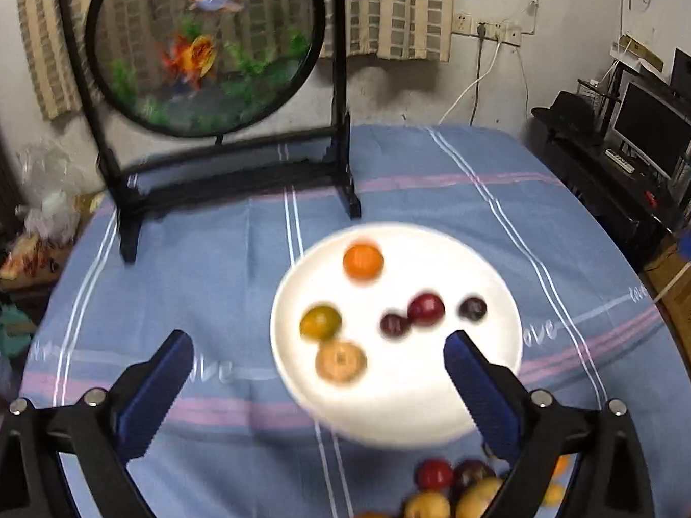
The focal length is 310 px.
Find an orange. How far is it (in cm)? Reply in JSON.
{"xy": [363, 261], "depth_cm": 33.3}
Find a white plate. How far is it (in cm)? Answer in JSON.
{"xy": [403, 404], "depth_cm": 25.2}
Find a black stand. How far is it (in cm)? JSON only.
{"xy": [332, 171], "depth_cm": 46.7}
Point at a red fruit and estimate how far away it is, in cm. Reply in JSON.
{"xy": [434, 475], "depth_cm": 18.6}
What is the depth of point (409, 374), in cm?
27.3
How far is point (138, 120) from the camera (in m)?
0.342
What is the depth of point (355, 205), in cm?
43.7
